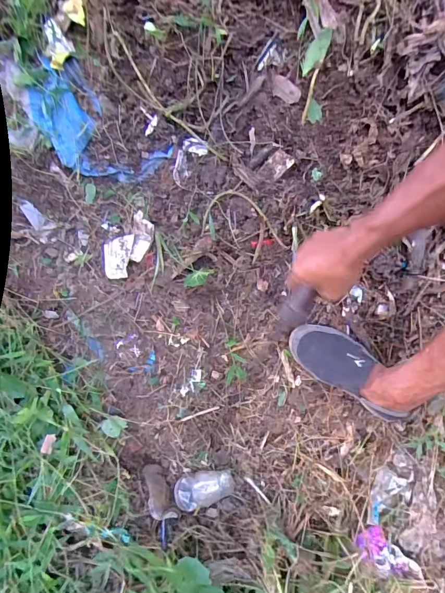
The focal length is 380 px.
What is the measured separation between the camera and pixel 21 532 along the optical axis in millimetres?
689

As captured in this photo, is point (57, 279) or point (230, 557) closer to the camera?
point (230, 557)

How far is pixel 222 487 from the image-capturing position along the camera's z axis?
817 mm

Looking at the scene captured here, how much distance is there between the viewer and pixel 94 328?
821 mm

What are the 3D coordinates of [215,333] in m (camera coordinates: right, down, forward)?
(-0.016, 0.081, 0.832)

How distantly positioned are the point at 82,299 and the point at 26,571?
1.678ft

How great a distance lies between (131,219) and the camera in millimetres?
849

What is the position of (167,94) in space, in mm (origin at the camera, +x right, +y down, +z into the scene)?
(-120, -441, 824)

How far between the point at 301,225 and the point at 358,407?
1.318 feet

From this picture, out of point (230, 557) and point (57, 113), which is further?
point (57, 113)

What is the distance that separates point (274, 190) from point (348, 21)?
1.180 feet

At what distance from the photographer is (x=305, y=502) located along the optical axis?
2.522 feet

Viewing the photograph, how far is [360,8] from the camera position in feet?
2.376

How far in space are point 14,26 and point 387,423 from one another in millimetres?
1147

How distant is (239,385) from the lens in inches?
32.39

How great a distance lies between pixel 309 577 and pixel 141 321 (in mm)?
574

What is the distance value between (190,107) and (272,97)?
0.177 meters

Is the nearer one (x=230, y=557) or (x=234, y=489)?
(x=230, y=557)

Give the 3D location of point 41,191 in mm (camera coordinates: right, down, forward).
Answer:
(-404, -235, 842)

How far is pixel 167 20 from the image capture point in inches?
29.89

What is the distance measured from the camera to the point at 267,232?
816mm
